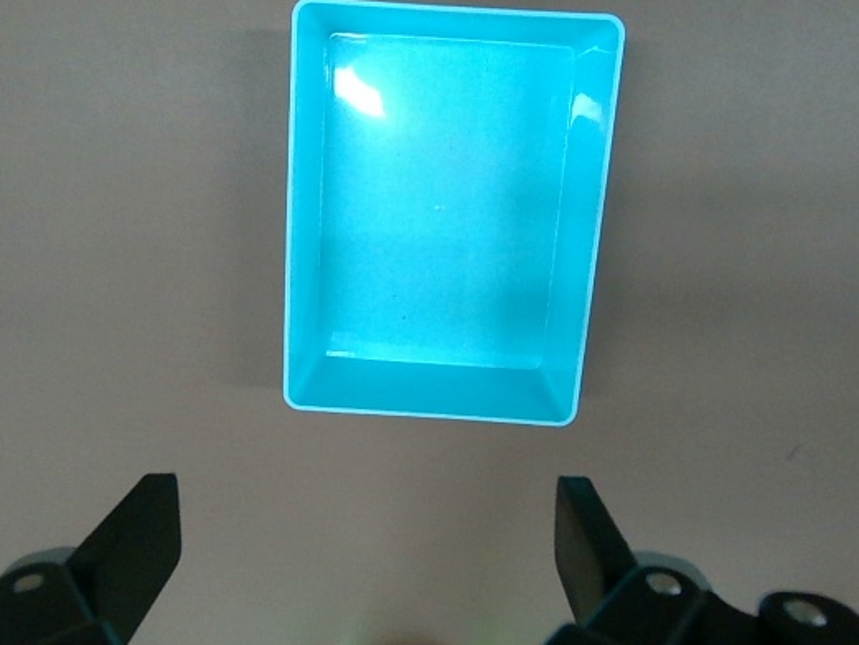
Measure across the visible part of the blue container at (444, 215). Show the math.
Real size ≈ 24.7 cm
Edge pixels: (287, 203), (600, 222)
Size in the image = √((600 − 287)² + (222 − 203)²) = 314 px
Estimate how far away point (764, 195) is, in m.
0.584
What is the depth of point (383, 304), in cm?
61.1
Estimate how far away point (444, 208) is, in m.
0.591
